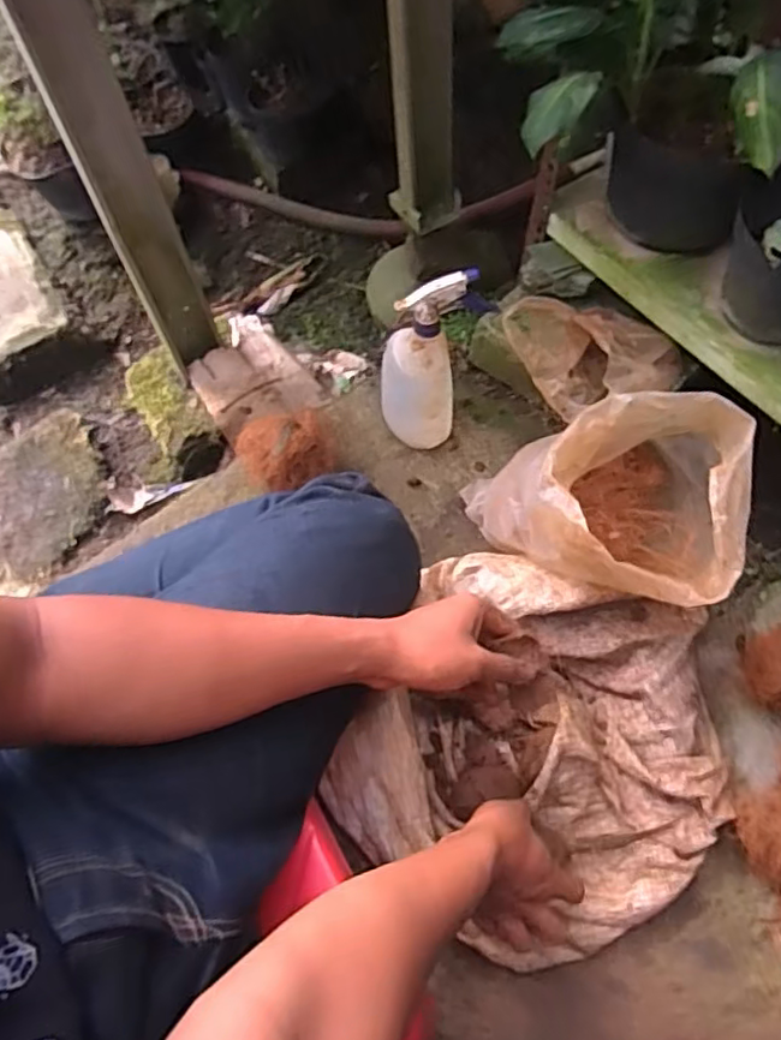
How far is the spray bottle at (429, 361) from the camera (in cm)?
88.3
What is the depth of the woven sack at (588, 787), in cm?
71.8
